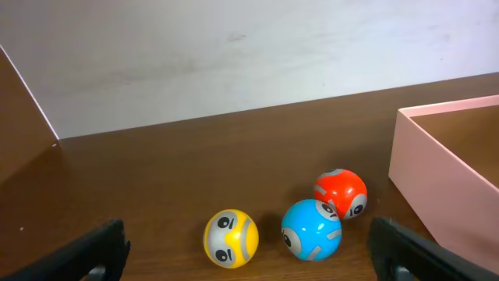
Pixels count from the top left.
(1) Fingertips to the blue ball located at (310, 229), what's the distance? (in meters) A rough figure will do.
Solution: The distance separating the blue ball located at (310, 229) from the fingertips is 0.16 m.
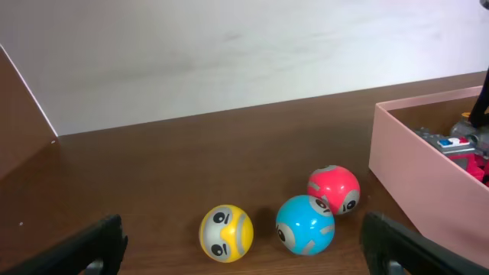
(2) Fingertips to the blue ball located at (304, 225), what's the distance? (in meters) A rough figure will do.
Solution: The distance separating the blue ball located at (304, 225) from the fingertips is 0.16 m.
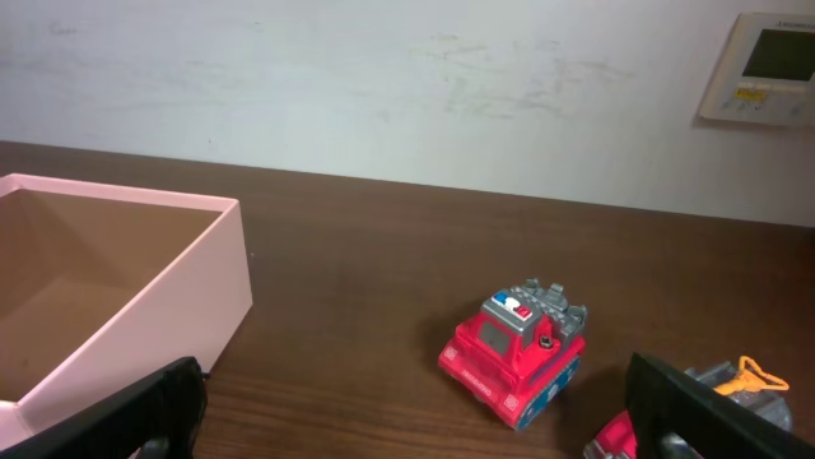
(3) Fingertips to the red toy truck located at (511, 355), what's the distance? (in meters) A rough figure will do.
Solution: The distance separating the red toy truck located at (511, 355) from the fingertips is 0.18 m.
